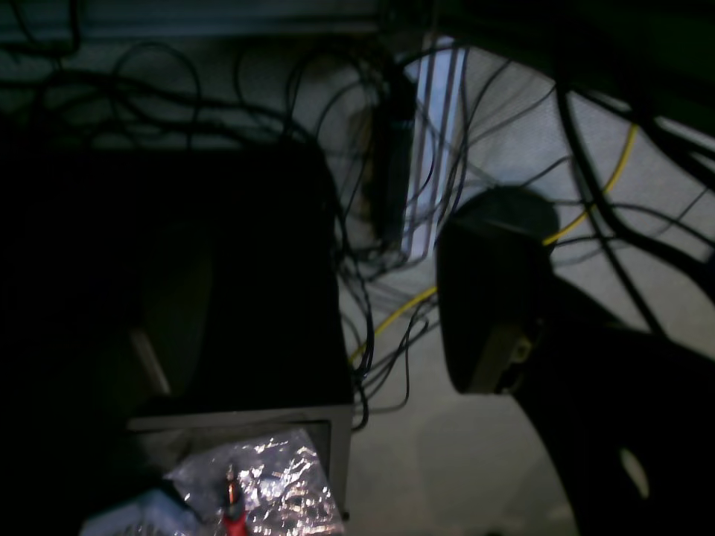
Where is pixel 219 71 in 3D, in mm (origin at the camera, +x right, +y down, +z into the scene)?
(-189, -267, 542)

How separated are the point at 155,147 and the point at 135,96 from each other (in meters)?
0.073

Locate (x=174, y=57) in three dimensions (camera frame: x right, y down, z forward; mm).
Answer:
(-244, -280, 526)

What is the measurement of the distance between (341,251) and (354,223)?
0.057 m

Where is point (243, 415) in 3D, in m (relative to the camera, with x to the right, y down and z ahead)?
(-0.069, 0.089, 0.239)

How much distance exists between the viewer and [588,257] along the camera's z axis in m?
0.793

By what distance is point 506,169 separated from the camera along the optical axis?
678mm

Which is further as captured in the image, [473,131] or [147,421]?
[473,131]

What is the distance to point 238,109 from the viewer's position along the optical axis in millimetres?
572

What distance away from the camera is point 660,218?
2.638ft

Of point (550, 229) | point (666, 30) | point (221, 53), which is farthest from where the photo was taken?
point (550, 229)

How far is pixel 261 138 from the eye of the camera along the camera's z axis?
597 mm

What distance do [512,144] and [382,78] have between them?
0.239 m

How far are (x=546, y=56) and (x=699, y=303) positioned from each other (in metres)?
0.925

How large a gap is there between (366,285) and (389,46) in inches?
15.62

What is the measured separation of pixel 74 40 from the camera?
0.470 m

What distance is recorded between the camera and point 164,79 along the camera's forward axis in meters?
0.540

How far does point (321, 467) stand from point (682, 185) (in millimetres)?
843

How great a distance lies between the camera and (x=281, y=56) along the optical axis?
21.28 inches

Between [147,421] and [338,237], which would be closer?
[147,421]

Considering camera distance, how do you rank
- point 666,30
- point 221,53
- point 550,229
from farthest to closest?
point 550,229, point 221,53, point 666,30

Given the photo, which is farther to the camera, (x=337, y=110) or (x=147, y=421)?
(x=337, y=110)

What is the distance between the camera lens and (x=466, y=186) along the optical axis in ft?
2.241
